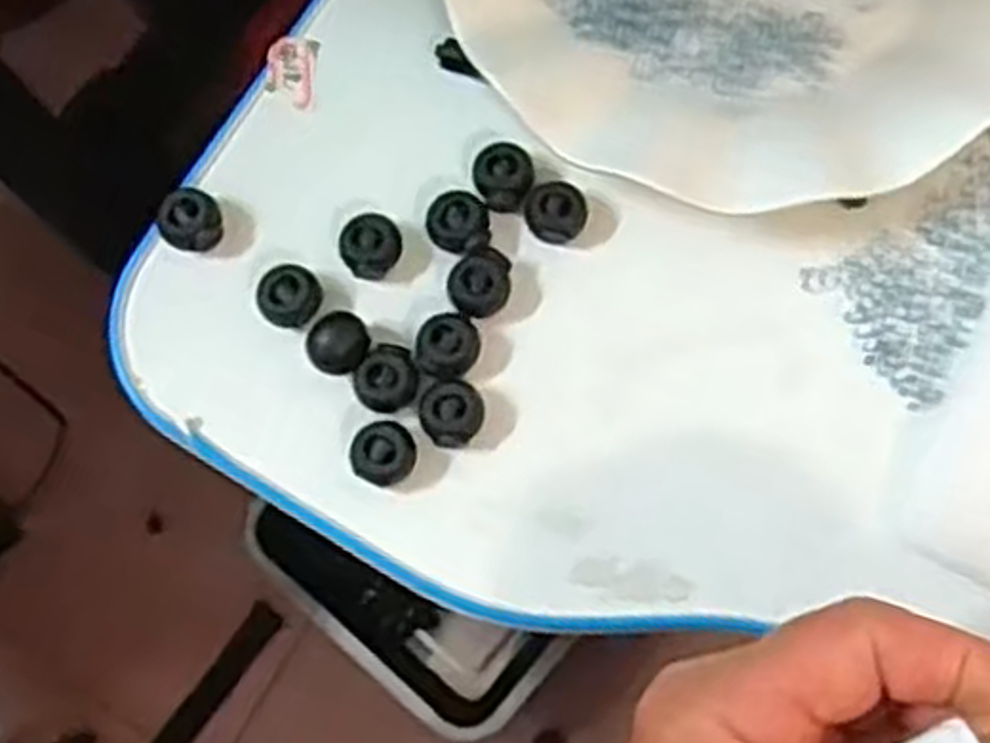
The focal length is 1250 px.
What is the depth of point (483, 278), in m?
0.35
